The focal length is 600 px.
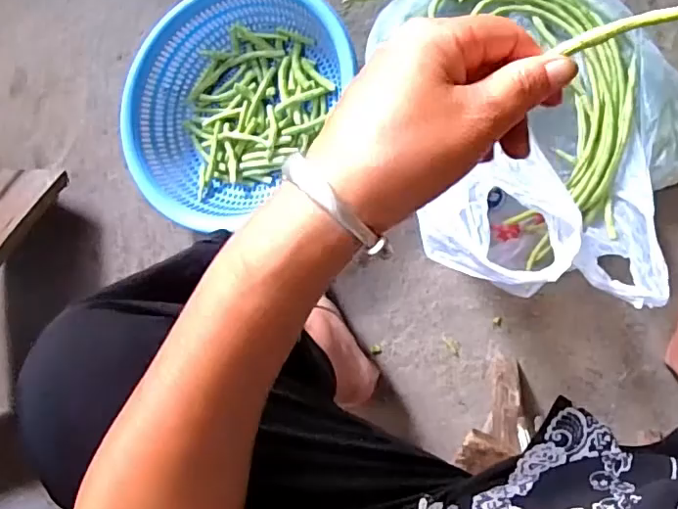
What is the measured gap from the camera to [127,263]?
2.559ft

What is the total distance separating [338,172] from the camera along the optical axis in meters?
0.209

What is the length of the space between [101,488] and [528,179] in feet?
1.318

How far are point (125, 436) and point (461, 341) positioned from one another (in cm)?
51.3

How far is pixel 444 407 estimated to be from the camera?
69.1cm

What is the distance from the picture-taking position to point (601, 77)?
1.864 ft

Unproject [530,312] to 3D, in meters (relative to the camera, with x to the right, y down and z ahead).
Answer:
(0.221, 0.067, 0.668)

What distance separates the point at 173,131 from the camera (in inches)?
27.98

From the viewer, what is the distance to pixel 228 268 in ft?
0.705

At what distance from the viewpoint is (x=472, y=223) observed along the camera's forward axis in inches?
18.89

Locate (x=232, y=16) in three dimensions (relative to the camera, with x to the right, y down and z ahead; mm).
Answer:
(-143, -276, 669)

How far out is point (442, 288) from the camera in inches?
27.04

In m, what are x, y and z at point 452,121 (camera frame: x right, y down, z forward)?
(0.038, -0.047, 0.207)

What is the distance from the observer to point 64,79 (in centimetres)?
77.2
